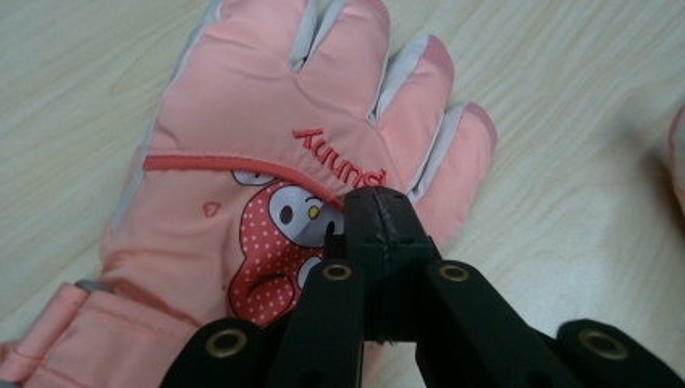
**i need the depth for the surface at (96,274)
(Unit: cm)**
The surface at (96,274) sits about 12.3 centimetres away.

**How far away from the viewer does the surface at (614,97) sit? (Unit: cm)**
Maybe 16.1 centimetres.

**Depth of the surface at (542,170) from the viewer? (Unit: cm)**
Roughly 14.6 centimetres.

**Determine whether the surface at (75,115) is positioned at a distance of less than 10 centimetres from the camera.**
nope

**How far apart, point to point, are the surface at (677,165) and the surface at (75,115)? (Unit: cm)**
About 24.0 centimetres.

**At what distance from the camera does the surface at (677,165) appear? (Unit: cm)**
Depth: 13.4 centimetres.

